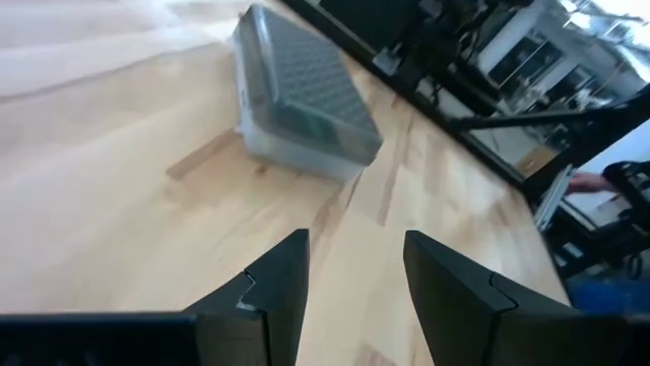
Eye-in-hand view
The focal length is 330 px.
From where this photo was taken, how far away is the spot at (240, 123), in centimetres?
28.1

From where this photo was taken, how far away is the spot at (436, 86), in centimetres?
66.7

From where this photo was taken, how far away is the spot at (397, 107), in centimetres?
52.4

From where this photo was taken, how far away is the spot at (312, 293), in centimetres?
21.4

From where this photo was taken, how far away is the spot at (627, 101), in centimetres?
60.1

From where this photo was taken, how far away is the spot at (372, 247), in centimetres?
27.4

